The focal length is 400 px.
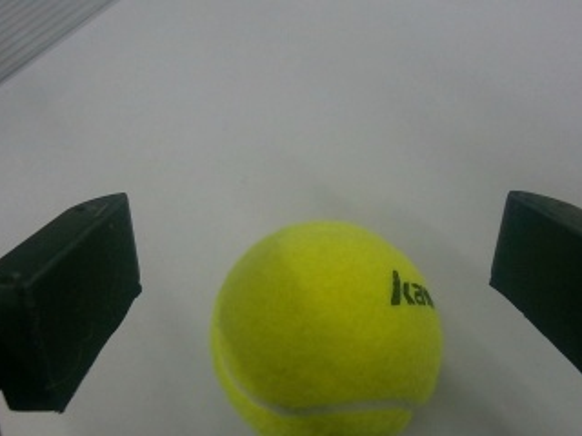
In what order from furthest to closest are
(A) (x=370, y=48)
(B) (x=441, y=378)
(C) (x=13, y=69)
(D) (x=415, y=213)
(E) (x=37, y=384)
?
(C) (x=13, y=69) > (A) (x=370, y=48) > (D) (x=415, y=213) > (B) (x=441, y=378) > (E) (x=37, y=384)

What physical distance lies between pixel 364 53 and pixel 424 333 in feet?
0.528

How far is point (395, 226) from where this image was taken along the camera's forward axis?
165 millimetres

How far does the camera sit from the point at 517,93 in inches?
7.08

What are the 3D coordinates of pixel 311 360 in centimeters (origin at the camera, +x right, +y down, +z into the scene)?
(0.5, 3.1, 8.7)

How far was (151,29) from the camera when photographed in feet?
0.836

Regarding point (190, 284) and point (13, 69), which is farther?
point (13, 69)

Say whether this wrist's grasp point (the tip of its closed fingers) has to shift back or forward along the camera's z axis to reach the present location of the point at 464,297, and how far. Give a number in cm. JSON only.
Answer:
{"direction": "forward", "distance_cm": 3.5}

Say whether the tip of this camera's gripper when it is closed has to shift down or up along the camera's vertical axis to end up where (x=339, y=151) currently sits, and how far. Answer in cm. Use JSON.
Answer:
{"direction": "up", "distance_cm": 3.8}

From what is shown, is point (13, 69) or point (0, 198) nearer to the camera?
point (0, 198)

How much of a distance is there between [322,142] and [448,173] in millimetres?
59

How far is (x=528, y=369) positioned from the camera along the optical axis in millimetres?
134

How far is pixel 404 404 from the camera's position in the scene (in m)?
0.095

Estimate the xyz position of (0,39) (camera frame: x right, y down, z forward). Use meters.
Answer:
(-0.209, -0.129, 0.280)

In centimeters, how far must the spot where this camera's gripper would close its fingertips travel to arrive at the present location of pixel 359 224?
6.0

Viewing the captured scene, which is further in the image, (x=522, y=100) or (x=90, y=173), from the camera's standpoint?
(x=90, y=173)

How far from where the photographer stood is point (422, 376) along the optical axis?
0.096m

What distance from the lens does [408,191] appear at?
0.170 metres

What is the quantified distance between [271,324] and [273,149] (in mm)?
118

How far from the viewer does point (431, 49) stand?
20.1 centimetres

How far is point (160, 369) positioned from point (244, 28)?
0.194 m

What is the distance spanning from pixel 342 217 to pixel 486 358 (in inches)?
2.97

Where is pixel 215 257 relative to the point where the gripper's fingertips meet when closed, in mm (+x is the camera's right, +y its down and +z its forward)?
(-41, 11, 62)

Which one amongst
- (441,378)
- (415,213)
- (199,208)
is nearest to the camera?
(441,378)

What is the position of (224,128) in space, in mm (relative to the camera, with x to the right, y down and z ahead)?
(-35, -47, 206)

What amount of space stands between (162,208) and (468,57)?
16.7 centimetres

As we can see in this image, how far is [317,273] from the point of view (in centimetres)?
9.5
